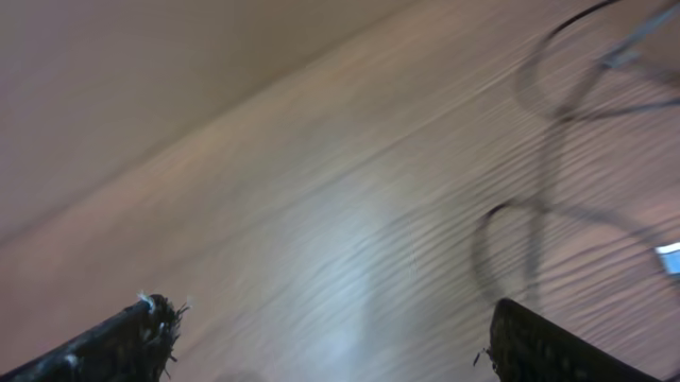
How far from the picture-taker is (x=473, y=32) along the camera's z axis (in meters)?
0.447

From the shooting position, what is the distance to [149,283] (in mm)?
430

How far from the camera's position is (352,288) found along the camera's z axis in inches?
15.44

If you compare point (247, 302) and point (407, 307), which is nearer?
point (407, 307)

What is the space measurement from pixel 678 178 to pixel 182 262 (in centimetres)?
57.4

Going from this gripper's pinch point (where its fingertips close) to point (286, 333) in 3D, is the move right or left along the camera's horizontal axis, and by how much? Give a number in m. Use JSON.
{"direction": "left", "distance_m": 0.057}

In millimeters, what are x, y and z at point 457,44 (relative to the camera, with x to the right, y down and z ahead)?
(157, -190, 446)

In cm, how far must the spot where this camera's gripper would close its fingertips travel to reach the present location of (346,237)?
31.3

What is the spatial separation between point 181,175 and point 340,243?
0.234 metres

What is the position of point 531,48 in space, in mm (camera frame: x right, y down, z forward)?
(245, -178, 429)

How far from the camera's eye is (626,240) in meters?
0.361

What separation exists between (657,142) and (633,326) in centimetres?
20.2

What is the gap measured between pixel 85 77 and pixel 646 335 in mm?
631

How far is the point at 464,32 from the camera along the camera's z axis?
17.66 inches

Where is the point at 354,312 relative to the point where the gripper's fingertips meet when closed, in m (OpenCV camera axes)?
(0.020, 0.103, 0.291)

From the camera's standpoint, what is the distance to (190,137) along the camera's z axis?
472 mm

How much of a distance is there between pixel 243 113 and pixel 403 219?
0.838ft

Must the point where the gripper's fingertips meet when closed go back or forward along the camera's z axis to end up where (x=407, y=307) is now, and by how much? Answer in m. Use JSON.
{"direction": "forward", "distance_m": 0.284}

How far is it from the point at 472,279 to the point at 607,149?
21.5cm

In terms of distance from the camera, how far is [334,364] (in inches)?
14.79

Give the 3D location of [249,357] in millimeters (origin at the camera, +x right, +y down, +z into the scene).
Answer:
(-100, 191, 391)

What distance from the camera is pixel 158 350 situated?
8.6cm

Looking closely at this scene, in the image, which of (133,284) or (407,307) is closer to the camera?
(407,307)

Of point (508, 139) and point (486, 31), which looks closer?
point (508, 139)

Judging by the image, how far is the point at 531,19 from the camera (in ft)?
1.440
